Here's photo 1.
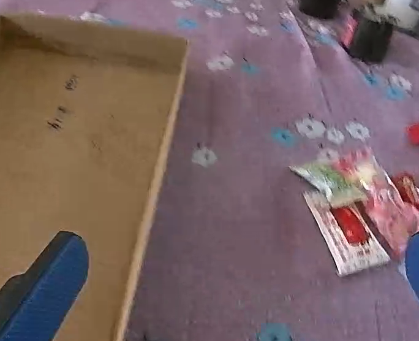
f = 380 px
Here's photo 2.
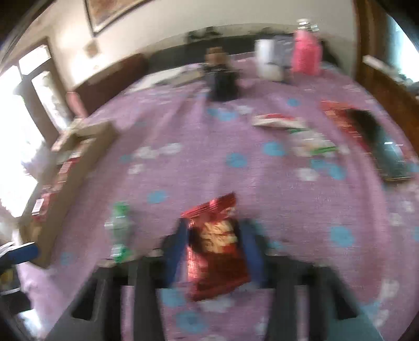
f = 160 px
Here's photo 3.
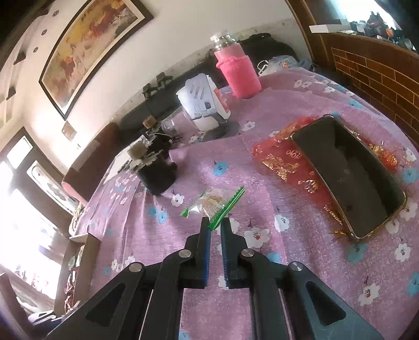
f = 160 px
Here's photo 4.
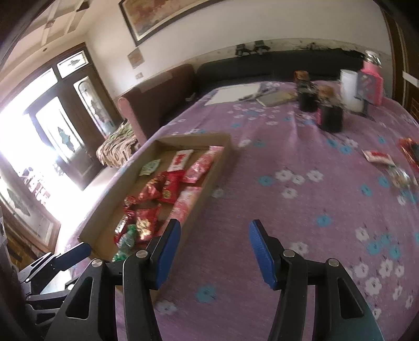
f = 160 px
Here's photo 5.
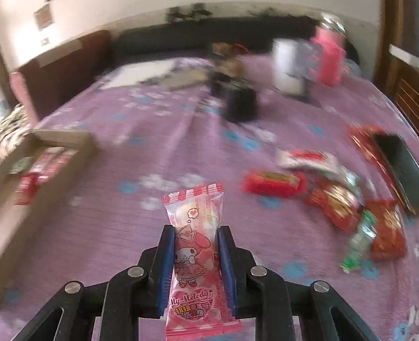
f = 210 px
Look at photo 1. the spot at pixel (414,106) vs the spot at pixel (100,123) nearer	The spot at pixel (100,123)
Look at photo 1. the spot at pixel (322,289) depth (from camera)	228mm
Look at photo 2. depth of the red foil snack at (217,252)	99mm
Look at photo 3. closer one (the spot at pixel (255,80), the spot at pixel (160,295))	The spot at pixel (160,295)
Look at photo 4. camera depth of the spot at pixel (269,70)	1124mm
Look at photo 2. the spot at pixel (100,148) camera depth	236mm
